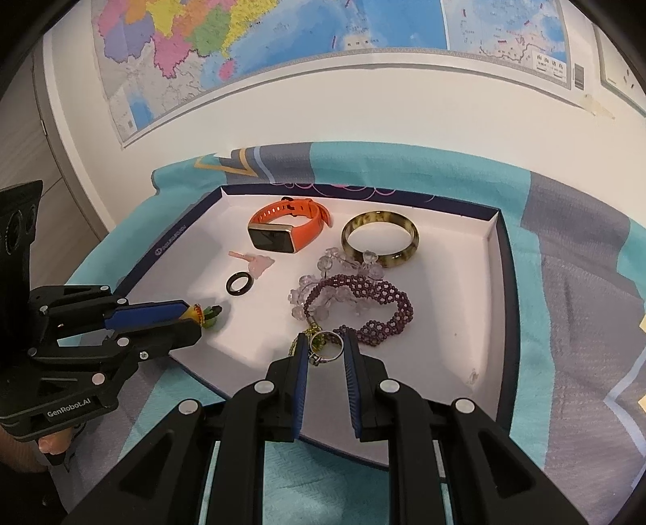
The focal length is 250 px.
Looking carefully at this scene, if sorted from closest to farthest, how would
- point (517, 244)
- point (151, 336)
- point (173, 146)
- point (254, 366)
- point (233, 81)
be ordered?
point (151, 336) → point (254, 366) → point (517, 244) → point (233, 81) → point (173, 146)

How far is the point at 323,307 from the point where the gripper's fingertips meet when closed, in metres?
0.032

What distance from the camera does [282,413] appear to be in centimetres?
7.1

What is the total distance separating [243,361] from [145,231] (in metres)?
0.313

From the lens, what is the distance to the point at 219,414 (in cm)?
7.1

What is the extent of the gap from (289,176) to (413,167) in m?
0.163

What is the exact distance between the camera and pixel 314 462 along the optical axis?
99 millimetres

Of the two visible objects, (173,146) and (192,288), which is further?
(173,146)

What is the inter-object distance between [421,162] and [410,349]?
0.631 feet

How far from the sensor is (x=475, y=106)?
0.164 metres

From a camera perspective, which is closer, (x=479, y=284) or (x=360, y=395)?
(x=360, y=395)

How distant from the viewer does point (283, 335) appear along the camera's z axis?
5.99 inches

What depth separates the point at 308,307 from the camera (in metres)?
0.154

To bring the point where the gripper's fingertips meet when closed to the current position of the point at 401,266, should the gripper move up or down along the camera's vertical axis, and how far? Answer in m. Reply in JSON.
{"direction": "up", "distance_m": 0.046}

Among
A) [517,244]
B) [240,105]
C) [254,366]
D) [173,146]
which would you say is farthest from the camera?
[173,146]

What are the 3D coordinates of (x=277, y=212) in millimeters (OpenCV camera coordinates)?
(-47, -67, 238)

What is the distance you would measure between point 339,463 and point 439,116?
11.59 inches

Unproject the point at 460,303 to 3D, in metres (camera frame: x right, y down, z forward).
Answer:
(0.089, 0.016, 0.144)

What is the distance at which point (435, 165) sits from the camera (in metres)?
0.218

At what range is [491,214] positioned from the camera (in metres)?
0.160

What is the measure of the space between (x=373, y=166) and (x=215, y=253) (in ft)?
0.622

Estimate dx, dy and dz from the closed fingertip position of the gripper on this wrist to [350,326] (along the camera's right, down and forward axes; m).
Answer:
(0.015, -0.008, 0.019)

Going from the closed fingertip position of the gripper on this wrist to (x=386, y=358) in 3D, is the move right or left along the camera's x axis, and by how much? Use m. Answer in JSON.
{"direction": "right", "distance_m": 0.034}

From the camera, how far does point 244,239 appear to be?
8.98 inches

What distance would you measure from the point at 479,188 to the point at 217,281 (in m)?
0.268

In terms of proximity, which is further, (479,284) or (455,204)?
(455,204)

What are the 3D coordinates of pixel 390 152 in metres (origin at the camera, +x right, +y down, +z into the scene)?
(0.071, -0.137, 0.235)
